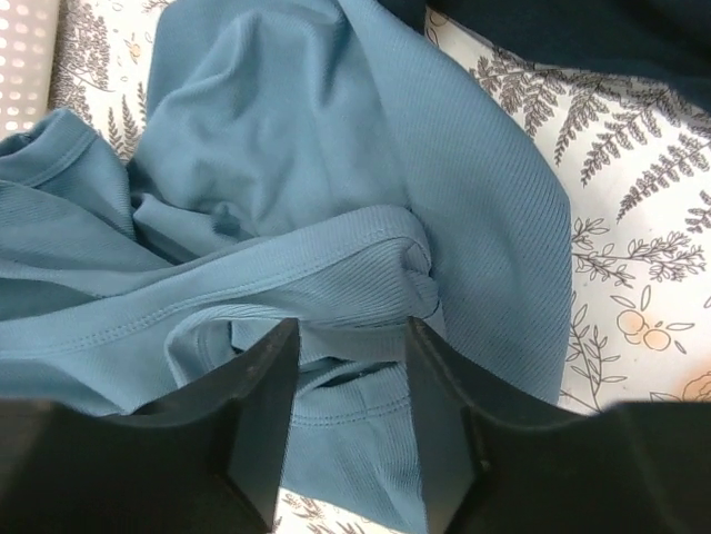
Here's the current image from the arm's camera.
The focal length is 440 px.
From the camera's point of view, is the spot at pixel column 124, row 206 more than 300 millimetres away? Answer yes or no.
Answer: No.
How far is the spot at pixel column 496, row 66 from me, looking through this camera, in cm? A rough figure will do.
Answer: Roughly 17 centimetres.
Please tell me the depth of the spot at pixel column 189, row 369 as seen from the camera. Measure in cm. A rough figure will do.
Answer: Somewhere near 20 centimetres.
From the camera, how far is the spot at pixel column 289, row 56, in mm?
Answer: It's about 182 millimetres away.
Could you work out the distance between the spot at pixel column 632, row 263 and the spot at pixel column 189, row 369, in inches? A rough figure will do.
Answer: Around 7 inches.
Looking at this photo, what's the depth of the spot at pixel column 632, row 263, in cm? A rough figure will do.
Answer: Its depth is about 16 centimetres.
